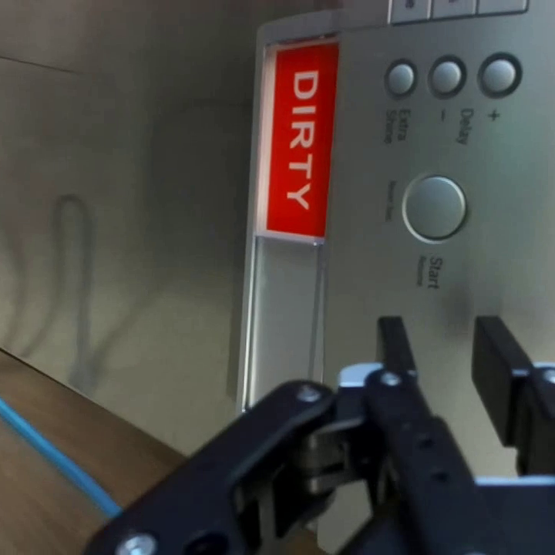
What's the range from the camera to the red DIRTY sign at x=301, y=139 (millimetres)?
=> 231 mm
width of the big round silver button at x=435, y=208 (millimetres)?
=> 23 mm
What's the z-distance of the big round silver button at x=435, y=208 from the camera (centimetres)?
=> 19.1 cm
